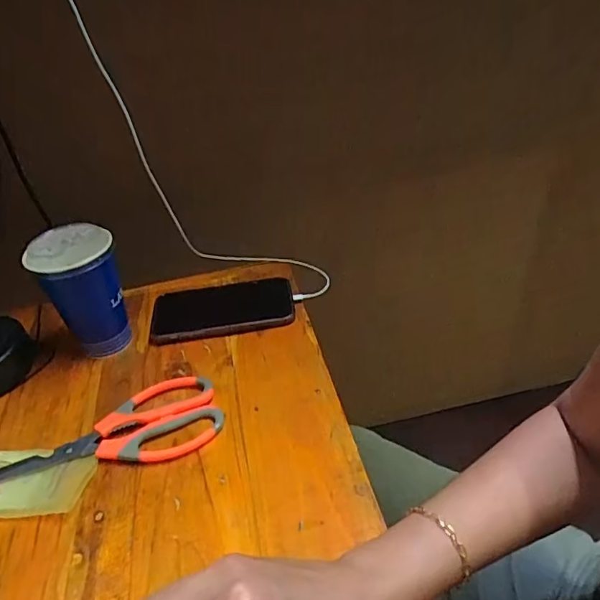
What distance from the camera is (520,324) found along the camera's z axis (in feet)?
3.378

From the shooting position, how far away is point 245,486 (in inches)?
14.96

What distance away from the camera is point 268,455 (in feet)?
1.308

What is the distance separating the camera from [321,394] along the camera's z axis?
1.456ft

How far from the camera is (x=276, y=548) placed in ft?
1.116

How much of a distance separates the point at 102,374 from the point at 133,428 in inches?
3.54

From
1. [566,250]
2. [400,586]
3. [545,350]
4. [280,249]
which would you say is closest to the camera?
[400,586]

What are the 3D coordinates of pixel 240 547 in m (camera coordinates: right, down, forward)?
(-0.041, 0.171, 0.346)

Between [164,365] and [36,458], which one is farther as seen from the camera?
[164,365]

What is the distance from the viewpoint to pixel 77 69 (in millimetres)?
477

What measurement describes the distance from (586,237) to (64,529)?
93.3 cm

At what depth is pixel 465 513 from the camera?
307 millimetres

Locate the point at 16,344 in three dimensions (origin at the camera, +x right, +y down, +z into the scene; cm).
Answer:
(-28.6, 4.5, 50.7)

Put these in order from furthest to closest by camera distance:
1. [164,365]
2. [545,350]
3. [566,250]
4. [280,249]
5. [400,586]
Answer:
[545,350]
[566,250]
[280,249]
[164,365]
[400,586]

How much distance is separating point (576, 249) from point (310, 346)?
0.678 metres

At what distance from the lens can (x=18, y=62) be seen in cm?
52.2

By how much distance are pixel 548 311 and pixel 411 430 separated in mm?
443

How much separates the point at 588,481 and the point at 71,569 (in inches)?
13.90

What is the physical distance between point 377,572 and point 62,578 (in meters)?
0.216

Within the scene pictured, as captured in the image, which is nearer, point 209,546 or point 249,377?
point 209,546

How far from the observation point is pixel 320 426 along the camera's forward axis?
1.364ft

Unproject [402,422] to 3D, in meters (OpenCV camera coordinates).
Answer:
(0.259, 0.308, 1.261)

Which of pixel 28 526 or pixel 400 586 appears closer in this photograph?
pixel 400 586
